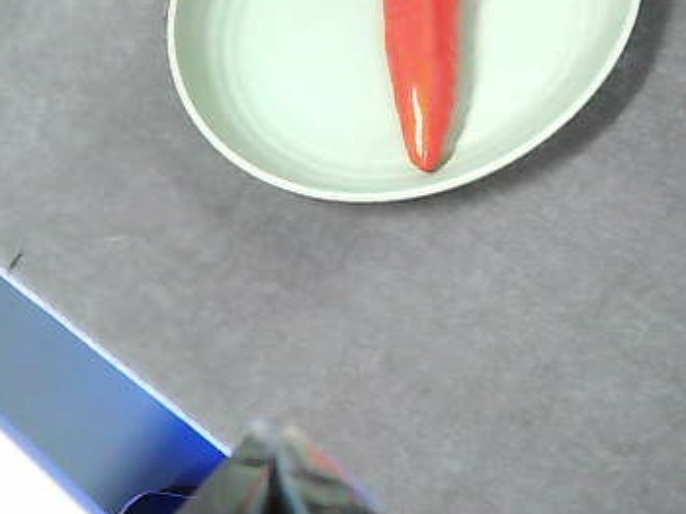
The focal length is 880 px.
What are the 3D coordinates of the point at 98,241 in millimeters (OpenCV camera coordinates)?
(-109, -7, 387)

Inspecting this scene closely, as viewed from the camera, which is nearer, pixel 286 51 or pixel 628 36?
pixel 628 36

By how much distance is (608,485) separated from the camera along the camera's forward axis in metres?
0.308

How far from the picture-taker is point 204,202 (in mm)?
384

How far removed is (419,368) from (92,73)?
21.8 cm

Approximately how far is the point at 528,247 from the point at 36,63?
0.257 m

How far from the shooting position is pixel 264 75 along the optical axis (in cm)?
40.0

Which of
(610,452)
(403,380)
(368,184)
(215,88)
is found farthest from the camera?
(215,88)

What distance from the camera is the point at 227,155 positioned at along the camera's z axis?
0.364 m

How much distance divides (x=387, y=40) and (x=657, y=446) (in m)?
0.186

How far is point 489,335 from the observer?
13.25 inches

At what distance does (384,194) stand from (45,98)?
0.614 feet

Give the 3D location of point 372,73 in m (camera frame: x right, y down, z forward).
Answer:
(0.012, -0.080, 0.387)

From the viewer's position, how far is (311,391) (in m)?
0.342

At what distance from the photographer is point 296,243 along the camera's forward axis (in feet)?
1.207

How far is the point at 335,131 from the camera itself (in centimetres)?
38.1

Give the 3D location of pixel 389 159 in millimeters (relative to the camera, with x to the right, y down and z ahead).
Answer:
(19, -41, 369)

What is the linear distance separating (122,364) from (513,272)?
163mm

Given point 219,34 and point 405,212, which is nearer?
point 405,212

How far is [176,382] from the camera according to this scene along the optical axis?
355 mm

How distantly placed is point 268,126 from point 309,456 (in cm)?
28.3

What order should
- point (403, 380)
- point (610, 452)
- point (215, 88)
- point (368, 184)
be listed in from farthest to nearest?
point (215, 88) > point (368, 184) > point (403, 380) > point (610, 452)

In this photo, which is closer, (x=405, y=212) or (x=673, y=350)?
(x=673, y=350)
